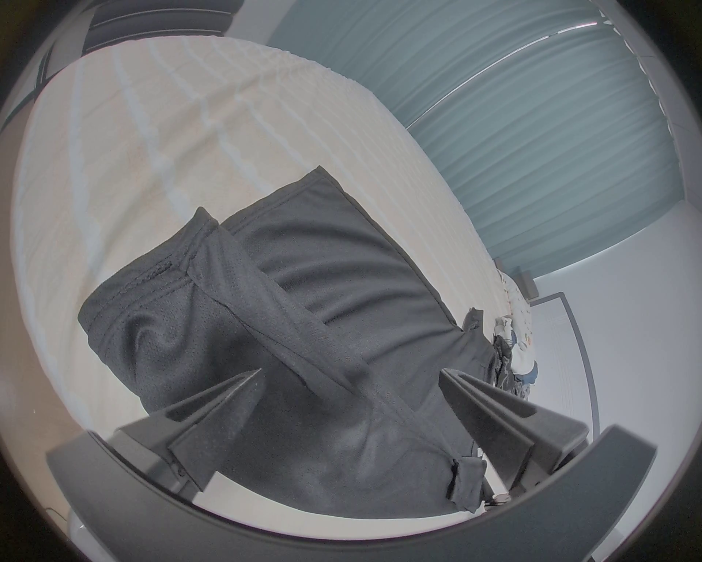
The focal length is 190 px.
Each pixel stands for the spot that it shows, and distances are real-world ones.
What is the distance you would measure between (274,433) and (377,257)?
209mm

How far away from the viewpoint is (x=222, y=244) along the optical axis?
0.380ft

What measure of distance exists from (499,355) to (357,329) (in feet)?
1.839

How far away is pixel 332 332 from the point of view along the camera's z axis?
0.517 feet

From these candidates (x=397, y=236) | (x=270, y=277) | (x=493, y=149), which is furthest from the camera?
(x=493, y=149)

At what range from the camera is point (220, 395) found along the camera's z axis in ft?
0.199

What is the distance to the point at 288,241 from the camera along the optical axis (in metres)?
0.159

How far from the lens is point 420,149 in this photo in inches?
35.21

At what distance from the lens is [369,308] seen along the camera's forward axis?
198mm

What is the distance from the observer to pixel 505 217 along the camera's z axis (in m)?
1.223

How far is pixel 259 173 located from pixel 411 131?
1498mm

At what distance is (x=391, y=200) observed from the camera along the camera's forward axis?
344 mm

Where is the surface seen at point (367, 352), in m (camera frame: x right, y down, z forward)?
(0.017, 0.068, 0.176)

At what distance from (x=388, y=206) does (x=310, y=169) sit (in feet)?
0.514

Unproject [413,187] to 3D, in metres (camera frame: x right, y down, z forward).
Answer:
(0.174, -0.256, 0.473)

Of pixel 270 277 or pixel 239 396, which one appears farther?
pixel 270 277

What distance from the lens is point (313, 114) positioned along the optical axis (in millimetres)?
284

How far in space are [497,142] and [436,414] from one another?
1.627m

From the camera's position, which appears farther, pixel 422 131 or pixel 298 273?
pixel 422 131

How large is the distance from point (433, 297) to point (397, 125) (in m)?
0.940

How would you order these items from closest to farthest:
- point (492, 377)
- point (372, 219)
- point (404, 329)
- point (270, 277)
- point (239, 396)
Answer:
point (239, 396), point (270, 277), point (404, 329), point (372, 219), point (492, 377)

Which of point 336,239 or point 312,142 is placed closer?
point 336,239

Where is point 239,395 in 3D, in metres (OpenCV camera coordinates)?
(-0.049, 0.050, 0.069)
